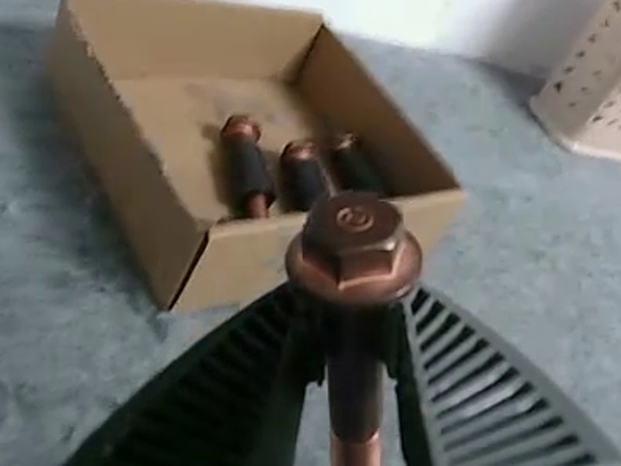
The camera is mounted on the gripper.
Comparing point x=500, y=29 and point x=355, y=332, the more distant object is point x=500, y=29.
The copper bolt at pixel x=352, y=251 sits 0.103 m from the camera.
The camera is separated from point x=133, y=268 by 0.298 m.
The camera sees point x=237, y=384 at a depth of 0.101 m.
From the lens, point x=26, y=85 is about 0.347 m away.
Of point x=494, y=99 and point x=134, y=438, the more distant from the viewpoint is point x=494, y=99.
